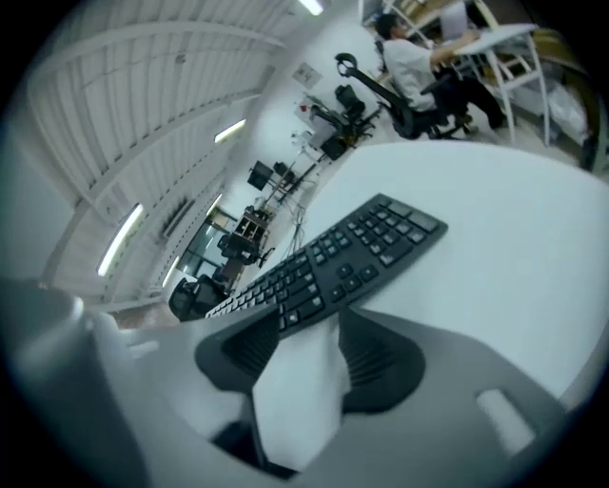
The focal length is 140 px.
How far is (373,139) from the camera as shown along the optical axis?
2.03 m

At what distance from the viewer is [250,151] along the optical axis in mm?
4308

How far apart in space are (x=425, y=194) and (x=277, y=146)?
4909 millimetres

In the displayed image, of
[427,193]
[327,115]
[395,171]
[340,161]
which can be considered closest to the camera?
[427,193]

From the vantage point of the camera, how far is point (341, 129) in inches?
84.12

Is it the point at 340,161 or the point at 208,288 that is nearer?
the point at 208,288

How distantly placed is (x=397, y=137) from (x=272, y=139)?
3684 mm

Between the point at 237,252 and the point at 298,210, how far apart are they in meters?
1.61

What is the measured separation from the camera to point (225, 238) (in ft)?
8.17

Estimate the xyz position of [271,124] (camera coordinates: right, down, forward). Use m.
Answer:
(-1.039, -3.357, 3.478)

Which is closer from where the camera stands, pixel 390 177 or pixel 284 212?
pixel 390 177

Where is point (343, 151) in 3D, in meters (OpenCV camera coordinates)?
(0.777, -1.876, 2.726)

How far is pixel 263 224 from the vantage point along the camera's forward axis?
4.49 meters

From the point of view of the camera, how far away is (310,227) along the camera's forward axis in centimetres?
42.0

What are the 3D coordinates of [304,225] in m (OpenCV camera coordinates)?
(-0.007, -0.046, 0.458)

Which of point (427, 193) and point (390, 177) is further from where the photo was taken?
point (390, 177)

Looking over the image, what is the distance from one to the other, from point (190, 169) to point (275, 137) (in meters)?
2.57

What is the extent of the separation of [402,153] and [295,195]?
4187 millimetres

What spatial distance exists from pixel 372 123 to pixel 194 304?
3.92 metres

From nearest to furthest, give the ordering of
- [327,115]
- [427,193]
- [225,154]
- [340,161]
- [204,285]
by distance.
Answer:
[427,193] < [204,285] < [327,115] < [340,161] < [225,154]

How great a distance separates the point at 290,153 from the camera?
4.11 m

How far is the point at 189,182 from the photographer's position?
10.205 ft

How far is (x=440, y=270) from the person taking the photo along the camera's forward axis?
105 mm
